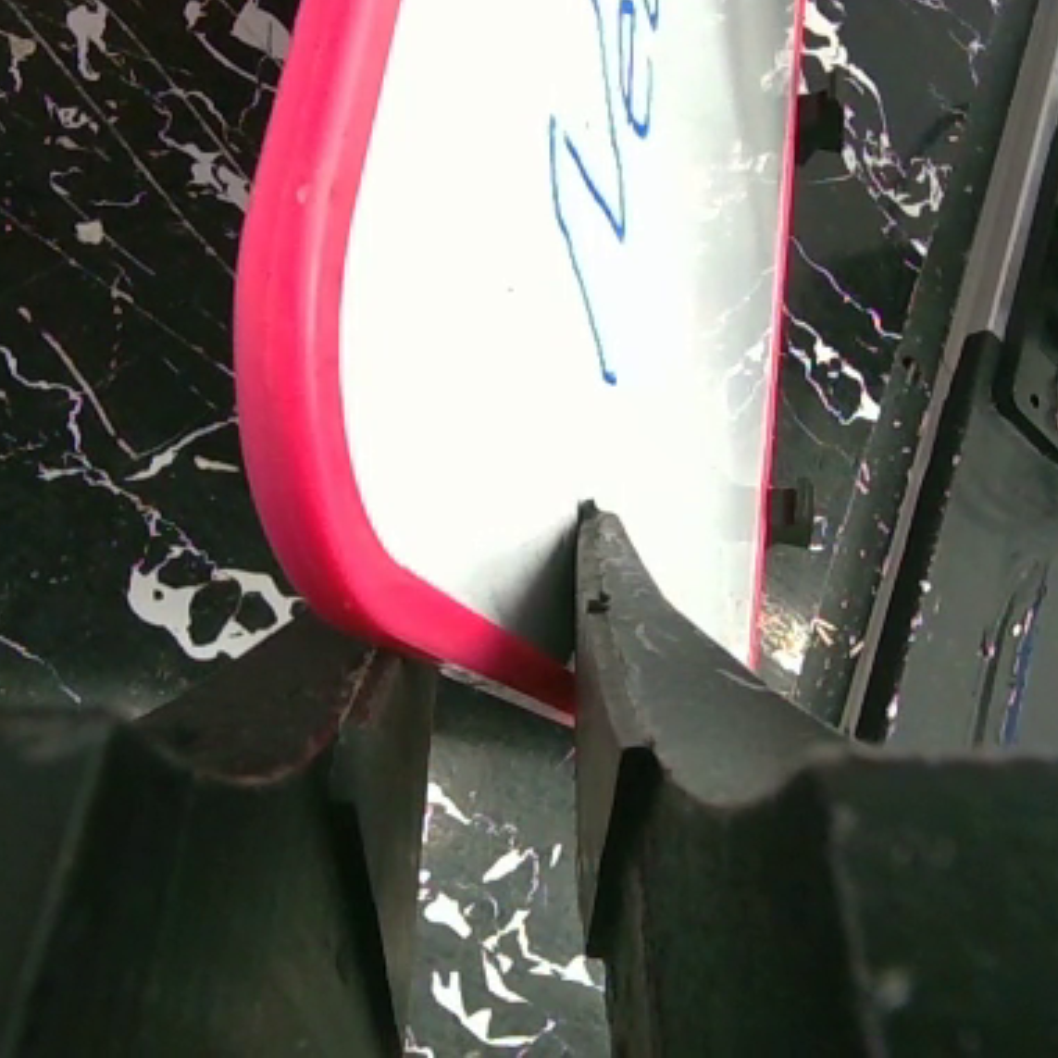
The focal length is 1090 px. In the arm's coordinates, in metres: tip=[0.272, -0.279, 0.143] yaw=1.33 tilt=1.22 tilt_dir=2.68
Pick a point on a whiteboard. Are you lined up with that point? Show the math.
Whiteboard: pixel (570, 217)
Spot straight below the gripper: (210, 616)
Error right in the image ≈ -0.006 m, after correcting for the viewing angle (in raw pixels, the point is right of the landing spot)
Error up in the image ≈ 0.036 m
Image right, in the arm's axes = (cos(yaw), sin(yaw)) = (cos(1.33), sin(1.33)) = (0.238, 0.971)
Image up, in the arm's axes = (-sin(yaw), cos(yaw)) = (-0.971, 0.238)
Move = error right × image right + error up × image up = -0.006 × (0.238, 0.971) + 0.036 × (-0.971, 0.238) = (-0.036, 0.003) m
Target = tip + move = (0.272, -0.279) + (-0.036, 0.003) = (0.236, -0.276) m
Distance to move = √((-0.036)² + 0.003²) = 0.036 m
Lined up (within 0.02 m)? 0.036 ≥ 0.02, so no
